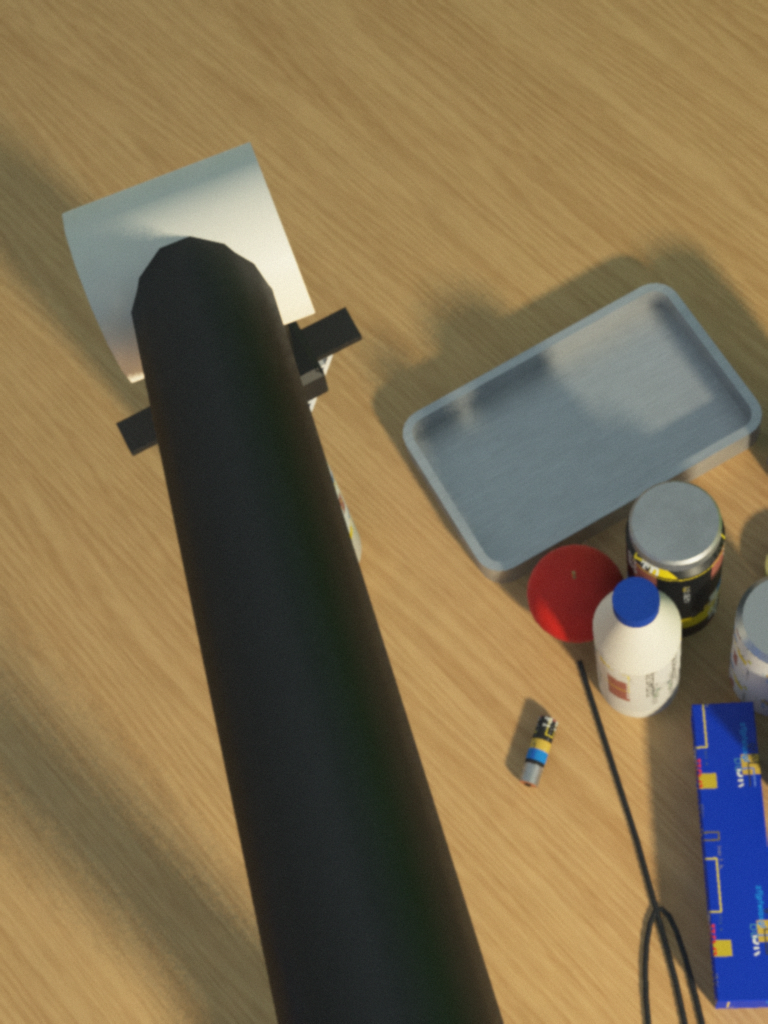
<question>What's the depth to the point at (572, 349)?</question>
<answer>4.3ft</answer>
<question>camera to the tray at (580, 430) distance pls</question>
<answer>4.2ft</answer>
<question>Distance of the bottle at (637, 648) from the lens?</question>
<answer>3.5ft</answer>
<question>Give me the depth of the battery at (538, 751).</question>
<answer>3.8ft</answer>
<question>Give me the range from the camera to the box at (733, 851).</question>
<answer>3.6ft</answer>
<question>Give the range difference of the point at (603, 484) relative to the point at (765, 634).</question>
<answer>0.6ft</answer>
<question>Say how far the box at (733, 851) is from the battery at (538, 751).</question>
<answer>0.5ft</answer>
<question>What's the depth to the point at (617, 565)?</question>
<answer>4.0ft</answer>
